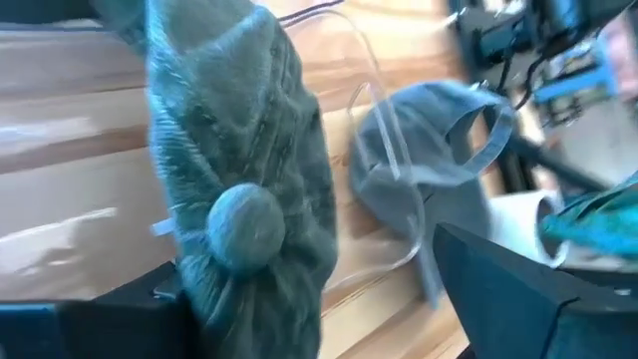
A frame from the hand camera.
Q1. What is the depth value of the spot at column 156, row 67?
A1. 7.2 centimetres

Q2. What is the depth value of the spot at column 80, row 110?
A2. 20.9 centimetres

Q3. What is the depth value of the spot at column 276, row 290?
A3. 7.8 centimetres

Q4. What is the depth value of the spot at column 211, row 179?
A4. 7.2 centimetres

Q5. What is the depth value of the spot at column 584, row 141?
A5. 280.2 centimetres

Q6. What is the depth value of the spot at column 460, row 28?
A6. 47.1 centimetres

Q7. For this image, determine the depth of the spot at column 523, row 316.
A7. 6.8 centimetres

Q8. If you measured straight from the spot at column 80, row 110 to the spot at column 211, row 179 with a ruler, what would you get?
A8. 19.7 centimetres

